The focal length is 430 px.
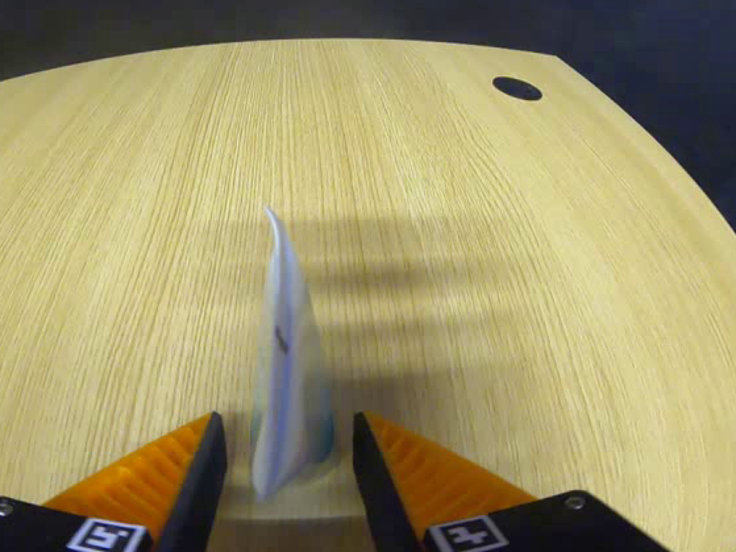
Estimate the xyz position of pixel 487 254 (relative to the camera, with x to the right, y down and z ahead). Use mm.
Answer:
(71, -13, 243)

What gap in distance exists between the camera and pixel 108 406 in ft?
0.53

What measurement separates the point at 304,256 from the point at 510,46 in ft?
1.43

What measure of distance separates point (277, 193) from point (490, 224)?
13.7 cm

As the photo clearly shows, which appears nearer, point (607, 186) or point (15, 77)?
point (607, 186)

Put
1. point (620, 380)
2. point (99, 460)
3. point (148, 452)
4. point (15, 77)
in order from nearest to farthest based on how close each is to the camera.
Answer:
point (148, 452) < point (99, 460) < point (620, 380) < point (15, 77)

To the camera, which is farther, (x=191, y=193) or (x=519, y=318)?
(x=191, y=193)

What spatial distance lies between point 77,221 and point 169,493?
222 mm

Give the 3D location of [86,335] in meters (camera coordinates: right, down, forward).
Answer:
(-0.144, 0.039, 0.183)

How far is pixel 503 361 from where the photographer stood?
20.2 centimetres

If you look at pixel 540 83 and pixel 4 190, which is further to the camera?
pixel 540 83

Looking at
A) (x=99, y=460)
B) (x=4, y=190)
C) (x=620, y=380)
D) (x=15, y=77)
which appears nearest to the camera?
(x=99, y=460)

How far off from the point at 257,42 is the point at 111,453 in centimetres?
46.8

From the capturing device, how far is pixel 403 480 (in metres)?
0.11

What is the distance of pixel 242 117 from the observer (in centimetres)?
30.8

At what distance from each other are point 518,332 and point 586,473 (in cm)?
9.4

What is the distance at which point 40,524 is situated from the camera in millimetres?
57

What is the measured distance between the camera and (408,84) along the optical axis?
0.36 m

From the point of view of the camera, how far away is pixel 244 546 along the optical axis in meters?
0.14

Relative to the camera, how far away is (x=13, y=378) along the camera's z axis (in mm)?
158

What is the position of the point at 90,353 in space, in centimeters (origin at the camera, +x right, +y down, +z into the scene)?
(-13.7, 4.8, 17.7)

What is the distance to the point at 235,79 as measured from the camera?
347mm

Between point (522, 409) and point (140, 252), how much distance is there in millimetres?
228
